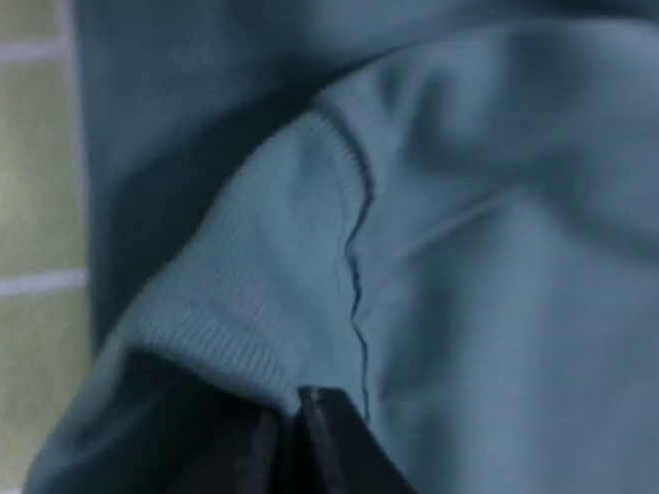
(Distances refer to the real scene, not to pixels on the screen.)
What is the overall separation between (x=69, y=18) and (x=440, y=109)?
0.209 ft

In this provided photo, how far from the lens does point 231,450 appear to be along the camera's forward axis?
0.096m

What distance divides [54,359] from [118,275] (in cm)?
2.1

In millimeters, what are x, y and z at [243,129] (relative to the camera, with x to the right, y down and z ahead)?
(-15, -20, 155)

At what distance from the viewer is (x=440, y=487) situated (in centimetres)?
17.5

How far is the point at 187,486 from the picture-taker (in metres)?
0.089

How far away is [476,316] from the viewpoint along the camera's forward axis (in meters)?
0.167

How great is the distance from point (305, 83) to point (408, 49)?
18 millimetres

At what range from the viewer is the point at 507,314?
168 mm

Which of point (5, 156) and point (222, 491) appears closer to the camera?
point (222, 491)

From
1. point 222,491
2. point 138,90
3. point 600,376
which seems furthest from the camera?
point 600,376

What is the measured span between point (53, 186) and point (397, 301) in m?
0.065

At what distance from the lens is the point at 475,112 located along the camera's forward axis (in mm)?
155

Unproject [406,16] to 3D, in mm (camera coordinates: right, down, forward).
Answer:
(13, -39, 154)

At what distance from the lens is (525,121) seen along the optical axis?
15.7 cm

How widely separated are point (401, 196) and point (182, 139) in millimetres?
40

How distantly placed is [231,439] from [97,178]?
0.229 ft

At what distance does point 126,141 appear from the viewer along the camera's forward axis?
0.153 meters

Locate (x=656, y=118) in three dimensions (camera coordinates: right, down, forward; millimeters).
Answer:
(55, -22, 159)

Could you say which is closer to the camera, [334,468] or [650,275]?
[334,468]

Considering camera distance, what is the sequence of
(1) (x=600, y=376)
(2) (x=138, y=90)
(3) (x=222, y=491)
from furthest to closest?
(1) (x=600, y=376), (2) (x=138, y=90), (3) (x=222, y=491)

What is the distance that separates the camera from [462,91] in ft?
0.505

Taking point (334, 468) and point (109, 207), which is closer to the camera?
point (334, 468)
